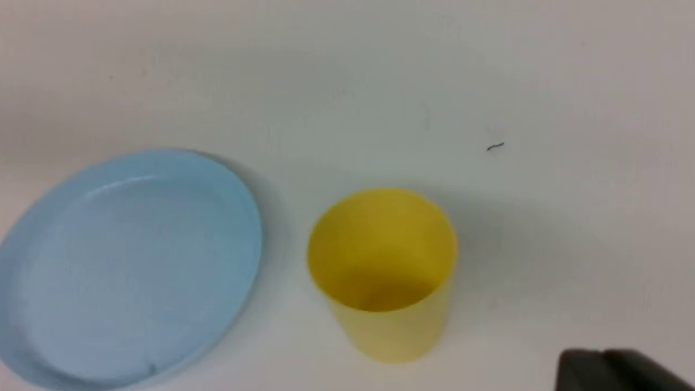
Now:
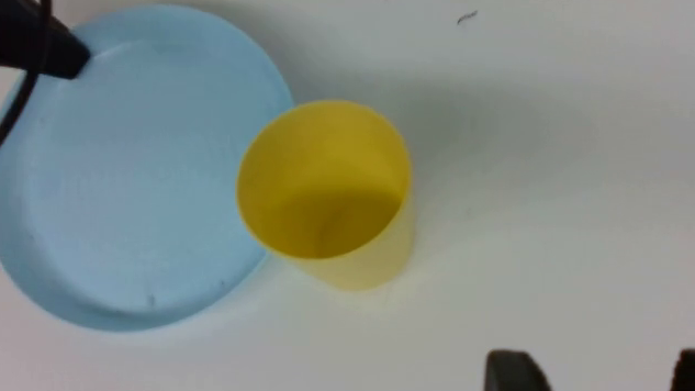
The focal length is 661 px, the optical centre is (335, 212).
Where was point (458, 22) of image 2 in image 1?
[487, 149]
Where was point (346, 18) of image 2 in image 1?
[394, 136]
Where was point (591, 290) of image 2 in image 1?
hidden
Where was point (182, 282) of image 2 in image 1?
[230, 341]
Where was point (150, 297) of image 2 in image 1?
[200, 351]
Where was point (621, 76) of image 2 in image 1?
[628, 206]
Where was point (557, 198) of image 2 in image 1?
[572, 299]
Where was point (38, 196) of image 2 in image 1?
[107, 254]
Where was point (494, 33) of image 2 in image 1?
[520, 161]
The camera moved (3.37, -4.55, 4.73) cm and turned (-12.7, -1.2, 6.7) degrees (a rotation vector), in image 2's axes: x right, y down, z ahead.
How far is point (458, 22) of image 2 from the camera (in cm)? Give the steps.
In image 1: (487, 149)
Lens distortion: small
With the camera's turn undone = (487, 149) rotated by (12.7, 1.2, -6.7) degrees = (492, -25)
Disparity in y = -25 - 22 = -47 px
Pixels from centre = -25 - 212 = -237 px
Depth = (focal length * move down - pixels from centre * move ahead) / disparity = (661 * (-4.55) - (-237) * 4.73) / (-47) = (-3007.55 - (-1121.01)) / (-47) = -1886.54 / (-47) = 40.1 cm
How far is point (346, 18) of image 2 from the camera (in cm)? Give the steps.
In image 1: (394, 136)
Lens distortion: small
With the camera's turn undone = (394, 136) rotated by (12.7, 1.2, -6.7) degrees = (393, -27)
Disparity in x = 393 - 346 = 47 px
Pixels from centre = 393 - 335 = 58 px
Depth = (focal length * move right - pixels from centre * move ahead) / disparity = (661 * 3.37 - 58 * 4.73) / 47 = (2227.57 - 274.34) / 47 = 1953.23 / 47 = 41.6 cm
